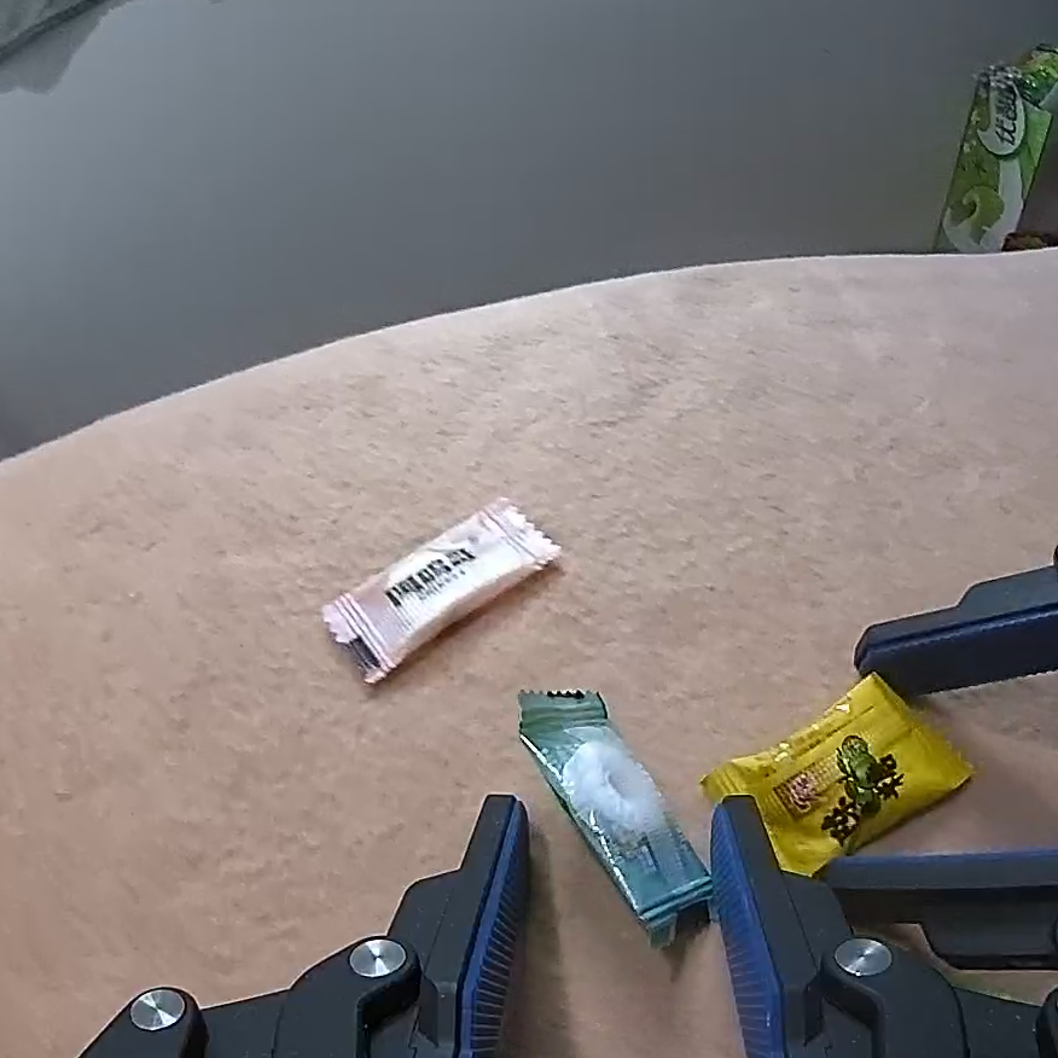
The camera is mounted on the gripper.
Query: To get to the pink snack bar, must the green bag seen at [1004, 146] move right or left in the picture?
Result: left
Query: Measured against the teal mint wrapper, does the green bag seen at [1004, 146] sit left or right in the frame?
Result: right
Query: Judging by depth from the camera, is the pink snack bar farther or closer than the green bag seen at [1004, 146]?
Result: closer
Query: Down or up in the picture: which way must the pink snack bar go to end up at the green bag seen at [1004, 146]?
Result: up
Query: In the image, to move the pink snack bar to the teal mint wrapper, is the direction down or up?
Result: down
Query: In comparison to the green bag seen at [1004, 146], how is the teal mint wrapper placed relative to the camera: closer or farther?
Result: closer
